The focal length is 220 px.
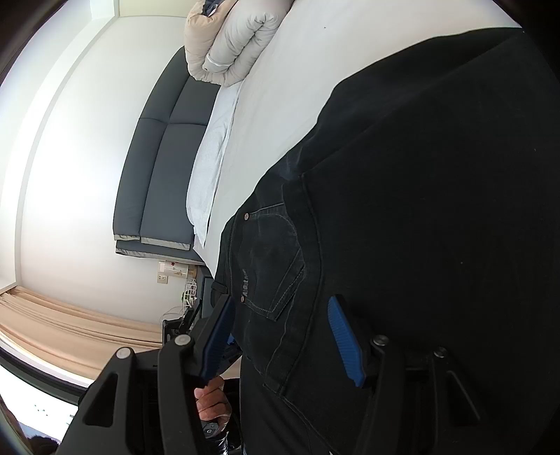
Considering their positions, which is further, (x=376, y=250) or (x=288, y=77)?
(x=288, y=77)

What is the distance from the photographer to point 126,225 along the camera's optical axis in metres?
1.183

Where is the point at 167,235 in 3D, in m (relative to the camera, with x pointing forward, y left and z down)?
(1.248, 0.734, -0.044)

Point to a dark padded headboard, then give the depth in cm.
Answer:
(165, 158), 127.7 cm

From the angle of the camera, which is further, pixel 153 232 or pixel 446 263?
pixel 153 232

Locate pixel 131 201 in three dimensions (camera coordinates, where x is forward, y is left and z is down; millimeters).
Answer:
(1199, 1027, -281)

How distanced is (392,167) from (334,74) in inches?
7.43

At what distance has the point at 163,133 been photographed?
126.8cm

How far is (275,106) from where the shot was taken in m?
0.370

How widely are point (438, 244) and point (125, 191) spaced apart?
5.352ft

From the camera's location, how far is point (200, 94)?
1.303 m

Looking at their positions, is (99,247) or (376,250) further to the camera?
(99,247)

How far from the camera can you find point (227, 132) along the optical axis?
0.986 meters

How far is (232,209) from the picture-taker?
1.823ft

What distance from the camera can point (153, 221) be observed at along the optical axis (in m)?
1.240

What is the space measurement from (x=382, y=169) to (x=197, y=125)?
162.1 cm

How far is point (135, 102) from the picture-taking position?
1.203 metres

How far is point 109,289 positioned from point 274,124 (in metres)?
1.583

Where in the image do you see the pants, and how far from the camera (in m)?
(420, 175), 0.088 m
